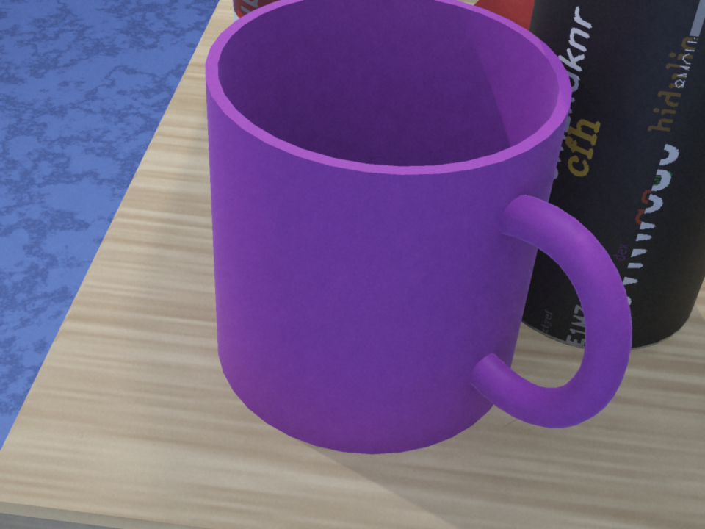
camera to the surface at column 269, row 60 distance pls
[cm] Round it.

27 cm

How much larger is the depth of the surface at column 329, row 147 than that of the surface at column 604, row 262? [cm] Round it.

9 cm

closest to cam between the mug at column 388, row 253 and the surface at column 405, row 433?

the mug at column 388, row 253

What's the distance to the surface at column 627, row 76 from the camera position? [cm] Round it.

24 cm

